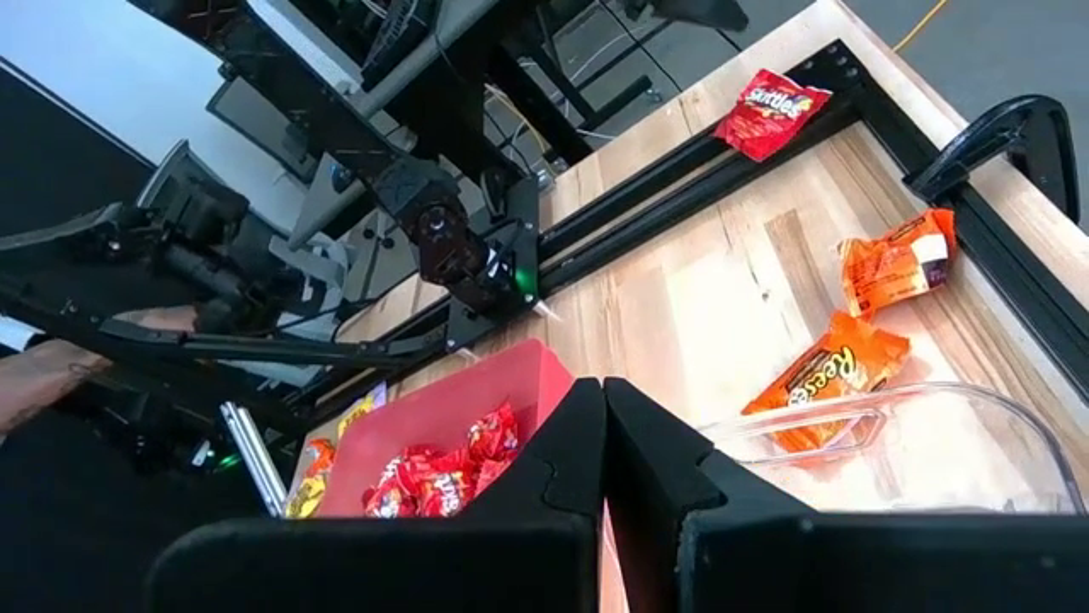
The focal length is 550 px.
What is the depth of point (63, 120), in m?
2.020
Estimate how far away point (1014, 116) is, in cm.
30.5
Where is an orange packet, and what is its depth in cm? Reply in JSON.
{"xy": [894, 264], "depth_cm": 30.9}
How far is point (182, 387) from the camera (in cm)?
64.2
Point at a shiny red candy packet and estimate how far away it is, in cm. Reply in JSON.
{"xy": [776, 104], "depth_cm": 44.1}
